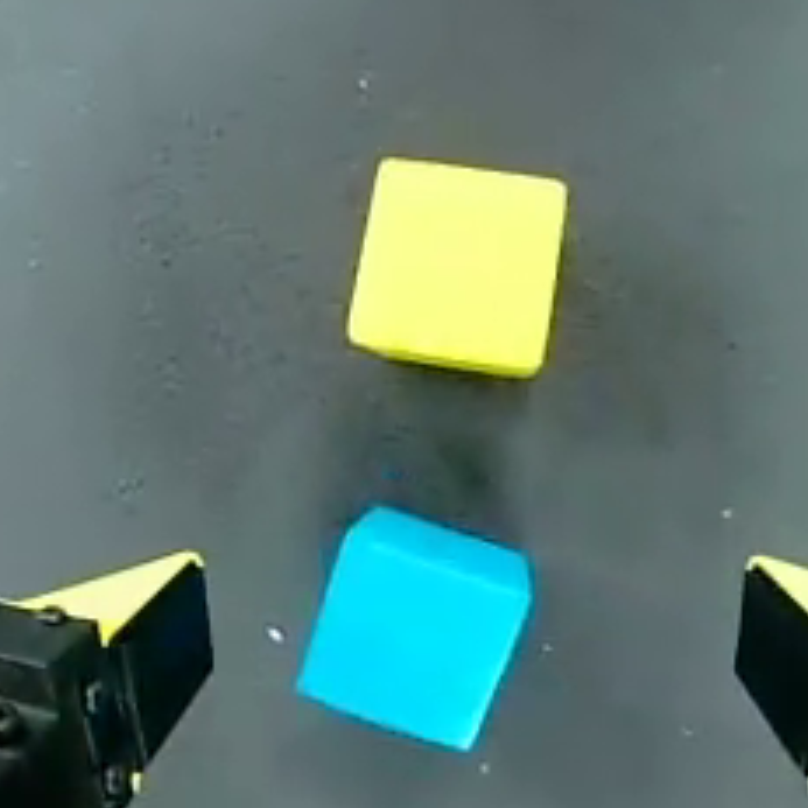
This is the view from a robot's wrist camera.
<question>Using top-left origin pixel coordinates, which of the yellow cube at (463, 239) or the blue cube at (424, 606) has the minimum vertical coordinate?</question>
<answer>the yellow cube</answer>
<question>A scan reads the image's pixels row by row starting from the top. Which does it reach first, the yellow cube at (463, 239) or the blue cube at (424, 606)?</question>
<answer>the yellow cube</answer>
